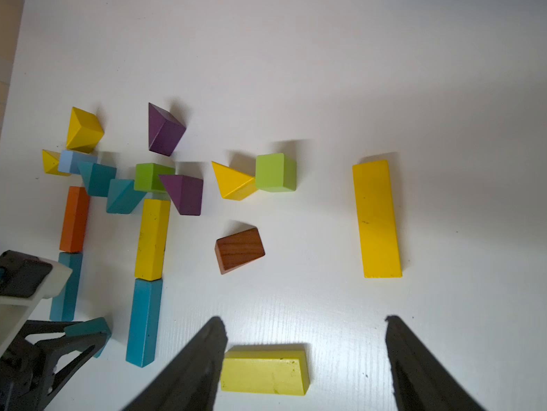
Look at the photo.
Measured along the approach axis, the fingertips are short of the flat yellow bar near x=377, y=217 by 0.105 metres.
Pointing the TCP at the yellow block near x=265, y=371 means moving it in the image down.
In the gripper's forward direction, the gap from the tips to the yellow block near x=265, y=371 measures 0.063 metres.
